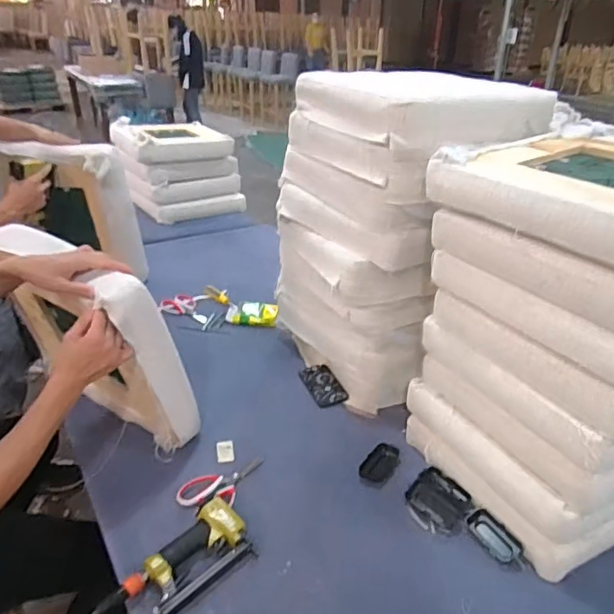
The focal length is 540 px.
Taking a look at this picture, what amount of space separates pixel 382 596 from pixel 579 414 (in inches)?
17.75

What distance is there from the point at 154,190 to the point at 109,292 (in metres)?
1.749

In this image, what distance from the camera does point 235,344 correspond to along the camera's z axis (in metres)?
1.631

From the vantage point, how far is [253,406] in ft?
4.539

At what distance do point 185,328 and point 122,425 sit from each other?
2.111 feet

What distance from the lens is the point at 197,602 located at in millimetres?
890

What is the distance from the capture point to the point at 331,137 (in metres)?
1.230

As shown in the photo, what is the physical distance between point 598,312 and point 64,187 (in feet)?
5.622

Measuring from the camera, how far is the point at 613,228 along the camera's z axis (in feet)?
2.276

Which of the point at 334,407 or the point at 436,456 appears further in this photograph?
the point at 334,407

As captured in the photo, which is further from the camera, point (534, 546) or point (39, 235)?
point (39, 235)

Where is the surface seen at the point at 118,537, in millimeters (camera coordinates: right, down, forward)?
(-355, 438, 1023)

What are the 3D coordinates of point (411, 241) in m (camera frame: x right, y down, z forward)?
(0.228, -0.141, 1.161)

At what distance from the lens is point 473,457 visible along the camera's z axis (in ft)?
3.493

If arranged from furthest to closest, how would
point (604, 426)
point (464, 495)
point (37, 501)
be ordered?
point (37, 501) → point (464, 495) → point (604, 426)

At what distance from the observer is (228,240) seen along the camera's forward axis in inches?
83.72

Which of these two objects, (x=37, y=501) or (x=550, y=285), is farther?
(x=37, y=501)

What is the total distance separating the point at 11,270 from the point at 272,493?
0.642m

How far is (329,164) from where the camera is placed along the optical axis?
4.075 ft

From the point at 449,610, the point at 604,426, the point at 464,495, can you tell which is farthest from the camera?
the point at 464,495

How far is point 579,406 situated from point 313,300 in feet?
2.604

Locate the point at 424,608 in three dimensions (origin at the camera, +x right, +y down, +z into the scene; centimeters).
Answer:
(19.8, 50.8, 86.7)

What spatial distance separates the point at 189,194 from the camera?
2.725 meters
